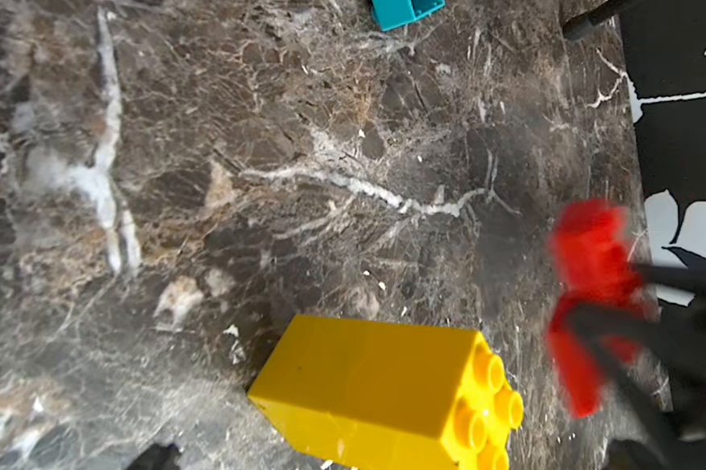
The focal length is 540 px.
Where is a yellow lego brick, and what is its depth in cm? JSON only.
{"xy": [391, 399], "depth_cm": 15.0}
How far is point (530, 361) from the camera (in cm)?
35.7
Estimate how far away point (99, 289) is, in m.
0.15
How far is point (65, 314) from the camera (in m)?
0.14
